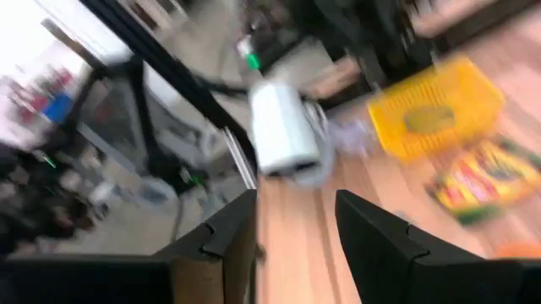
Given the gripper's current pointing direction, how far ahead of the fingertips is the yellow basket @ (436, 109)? 13.7 in
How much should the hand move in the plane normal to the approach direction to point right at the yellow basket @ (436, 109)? Right 10.2 in, down 1.3 in
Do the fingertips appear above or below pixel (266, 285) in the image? Above
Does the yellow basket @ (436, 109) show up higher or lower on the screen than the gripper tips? Higher
